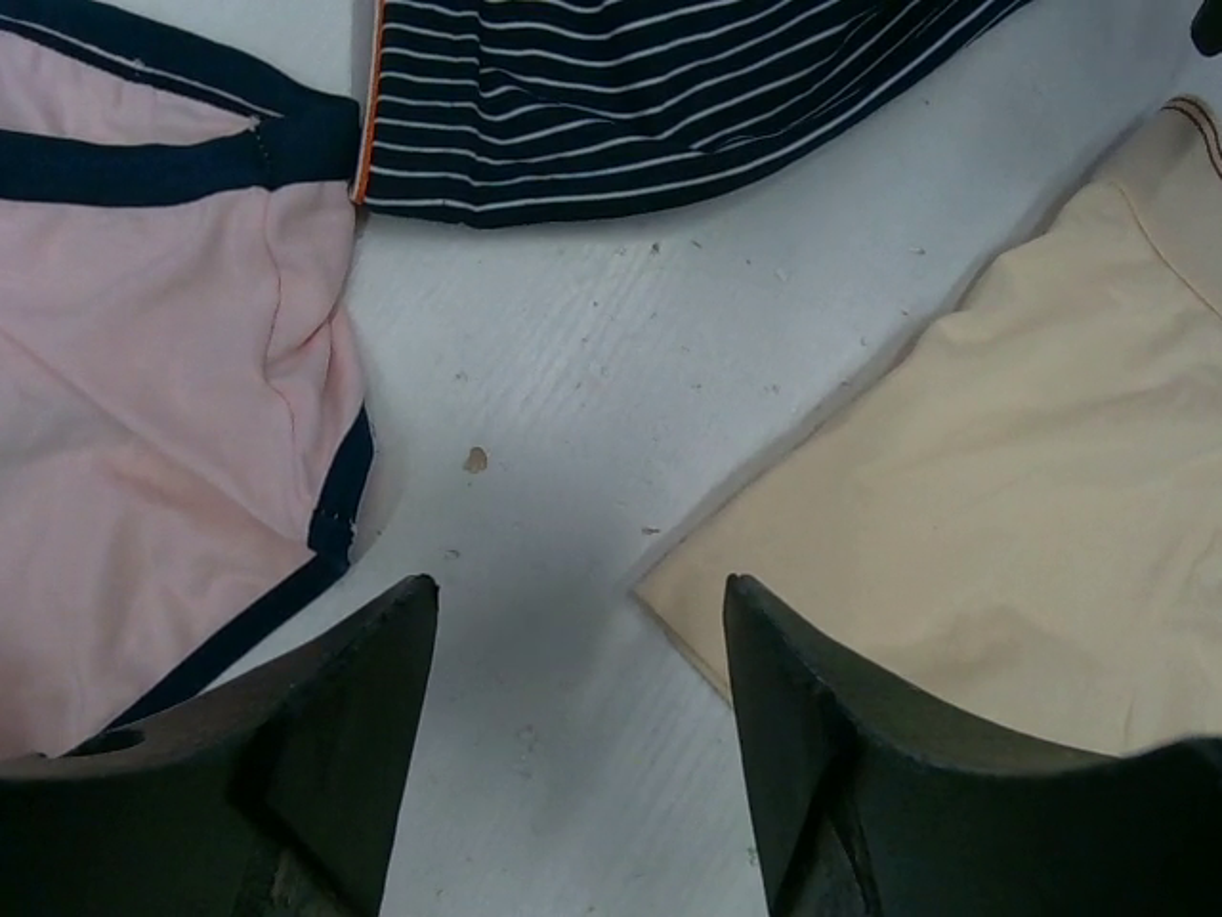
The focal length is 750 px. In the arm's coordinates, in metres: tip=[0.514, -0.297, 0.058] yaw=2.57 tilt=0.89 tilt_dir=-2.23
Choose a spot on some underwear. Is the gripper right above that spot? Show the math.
Underwear: pixel (1012, 516)
Going straight down, the gripper lands at: (571, 569)
Gap right in the image ≈ 0.122 m
Gap up in the image ≈ 0.013 m
Image right, in the arm's axes = (cos(yaw), sin(yaw)) = (cos(2.57), sin(2.57)) = (-0.841, 0.541)
Image up, in the arm's axes = (-sin(yaw), cos(yaw)) = (-0.541, -0.841)
Move = gap right * image right + gap up * image up = 0.122 * (-0.841, 0.541) + 0.013 * (-0.541, -0.841) = (-0.110, 0.055) m
Target = tip + move = (0.514, -0.297) + (-0.110, 0.055) = (0.404, -0.242) m
Length of the move = sqrt((-0.110)^2 + 0.055^2) = 0.123 m
Lined up (within 0.02 m)? 0.123 >= 0.02, so no
